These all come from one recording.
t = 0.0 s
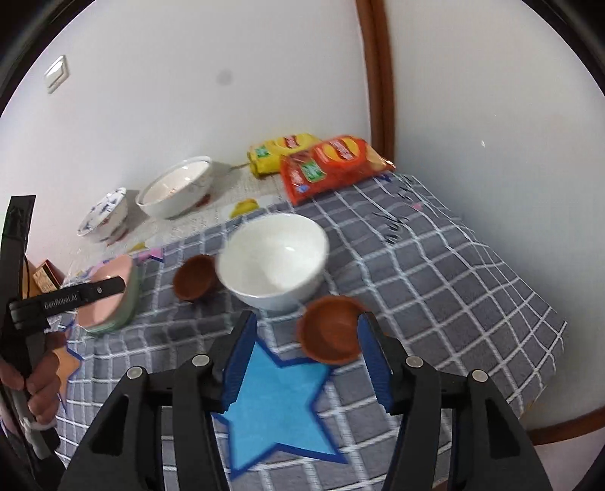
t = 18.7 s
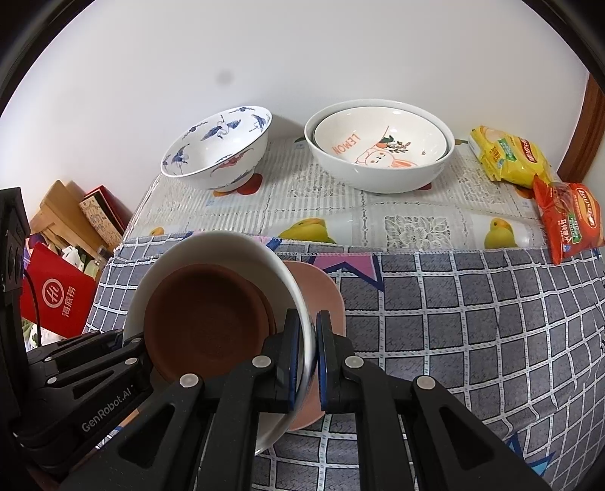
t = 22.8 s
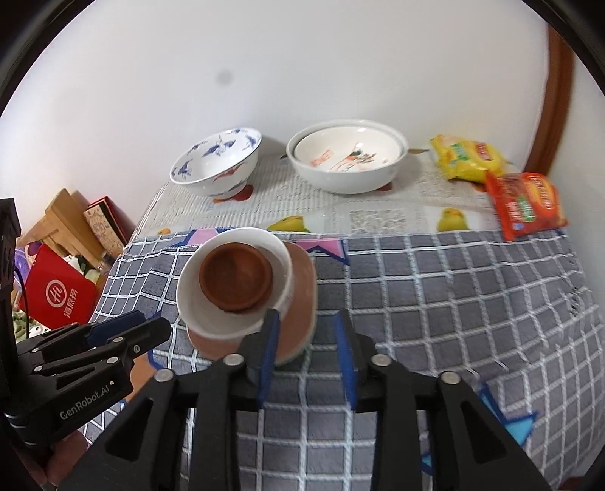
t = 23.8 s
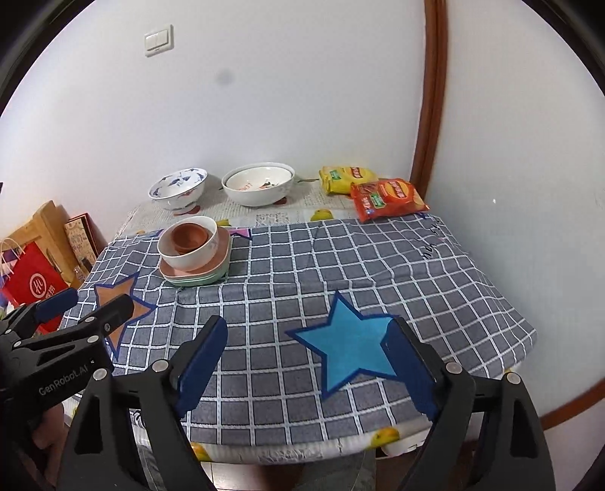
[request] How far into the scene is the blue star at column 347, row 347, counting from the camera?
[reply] 310 mm.
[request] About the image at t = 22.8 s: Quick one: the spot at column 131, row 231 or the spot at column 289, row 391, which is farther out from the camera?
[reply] The spot at column 131, row 231.
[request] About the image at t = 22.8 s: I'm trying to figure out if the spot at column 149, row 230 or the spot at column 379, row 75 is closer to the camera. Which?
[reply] The spot at column 379, row 75.
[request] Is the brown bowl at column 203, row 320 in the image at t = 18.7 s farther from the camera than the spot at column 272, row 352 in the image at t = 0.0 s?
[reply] No.
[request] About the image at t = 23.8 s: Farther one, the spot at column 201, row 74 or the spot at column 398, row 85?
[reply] The spot at column 398, row 85.
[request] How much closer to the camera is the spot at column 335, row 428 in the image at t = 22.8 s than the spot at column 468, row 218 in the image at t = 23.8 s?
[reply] 373 mm.
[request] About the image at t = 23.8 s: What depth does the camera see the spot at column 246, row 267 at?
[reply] 430 mm.
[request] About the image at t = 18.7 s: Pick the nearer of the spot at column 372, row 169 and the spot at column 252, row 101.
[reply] The spot at column 372, row 169.
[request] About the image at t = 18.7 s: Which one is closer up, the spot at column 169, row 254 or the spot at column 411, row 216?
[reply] The spot at column 169, row 254.
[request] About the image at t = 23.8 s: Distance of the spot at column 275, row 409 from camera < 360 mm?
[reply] Yes.
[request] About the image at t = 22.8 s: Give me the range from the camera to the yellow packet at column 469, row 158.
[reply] 315 mm.
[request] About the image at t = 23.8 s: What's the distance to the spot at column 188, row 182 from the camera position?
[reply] 627 mm.
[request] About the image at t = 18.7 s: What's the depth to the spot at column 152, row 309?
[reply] 106 mm.
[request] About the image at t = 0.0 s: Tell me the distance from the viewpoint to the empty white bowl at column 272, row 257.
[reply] 289 mm.
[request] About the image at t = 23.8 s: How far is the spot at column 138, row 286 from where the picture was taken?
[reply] 368 mm.
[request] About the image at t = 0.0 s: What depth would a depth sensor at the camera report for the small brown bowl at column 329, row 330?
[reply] 226 mm.
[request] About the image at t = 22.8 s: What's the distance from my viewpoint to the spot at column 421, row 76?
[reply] 305 mm.
